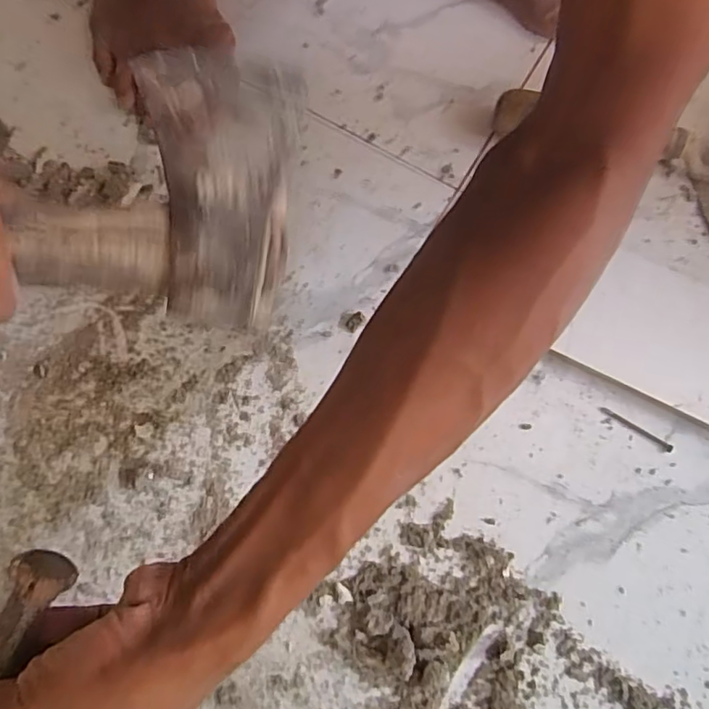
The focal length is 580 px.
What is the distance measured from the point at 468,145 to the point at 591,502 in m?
0.27

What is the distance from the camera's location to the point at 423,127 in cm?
43.2

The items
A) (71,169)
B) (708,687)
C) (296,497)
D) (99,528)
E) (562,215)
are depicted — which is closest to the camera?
(562,215)

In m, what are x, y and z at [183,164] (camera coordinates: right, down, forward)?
(-0.064, -0.072, 0.227)

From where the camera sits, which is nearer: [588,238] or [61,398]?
[588,238]

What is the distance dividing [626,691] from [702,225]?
12.16 inches

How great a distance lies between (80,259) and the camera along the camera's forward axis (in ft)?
0.76

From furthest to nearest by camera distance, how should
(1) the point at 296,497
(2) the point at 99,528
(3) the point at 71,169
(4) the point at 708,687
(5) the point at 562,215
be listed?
(3) the point at 71,169, (2) the point at 99,528, (4) the point at 708,687, (1) the point at 296,497, (5) the point at 562,215

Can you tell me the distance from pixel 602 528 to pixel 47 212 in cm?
34.0

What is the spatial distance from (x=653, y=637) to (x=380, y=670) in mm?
168

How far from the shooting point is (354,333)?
1.303 feet

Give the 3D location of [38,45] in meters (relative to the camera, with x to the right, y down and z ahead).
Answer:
(-0.239, -0.236, 0.470)

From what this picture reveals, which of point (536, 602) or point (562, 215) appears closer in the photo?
point (562, 215)

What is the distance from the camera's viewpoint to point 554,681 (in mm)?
336

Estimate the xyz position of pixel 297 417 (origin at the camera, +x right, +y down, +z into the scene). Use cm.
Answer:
(-3.6, 4.2, 39.0)

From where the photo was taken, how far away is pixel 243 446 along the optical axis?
1.283 ft

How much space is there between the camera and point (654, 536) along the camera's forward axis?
0.35 meters

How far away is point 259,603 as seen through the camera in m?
0.22

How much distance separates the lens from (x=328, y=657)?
35.6cm

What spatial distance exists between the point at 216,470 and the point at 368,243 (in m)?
0.18

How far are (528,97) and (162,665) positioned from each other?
1.237ft

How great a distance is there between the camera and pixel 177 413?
0.40 meters
